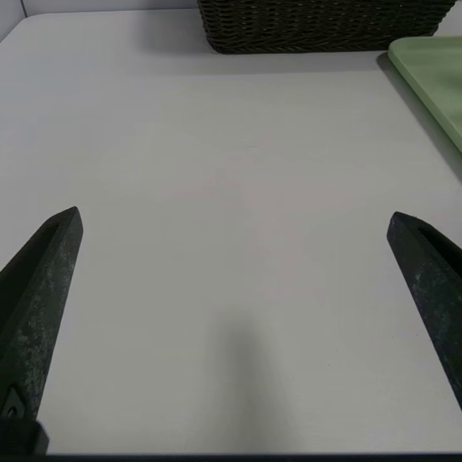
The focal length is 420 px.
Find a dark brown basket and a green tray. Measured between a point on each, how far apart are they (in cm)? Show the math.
Dark brown basket: pixel (251, 26), depth ~ 40.8 cm
Green tray: pixel (454, 68), depth ~ 38.8 cm
Difference across the image ~ 19.6 cm
Depth difference = 40.8 - 38.8 = 2.0 cm
Straight-line distance = sqrt(difference across the image**2 + depth difference**2) = sqrt(19.6**2 + 2.0**2) = 19.7 cm
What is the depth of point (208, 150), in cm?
31.0
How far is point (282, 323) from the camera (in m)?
0.200
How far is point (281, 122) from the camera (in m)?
0.335
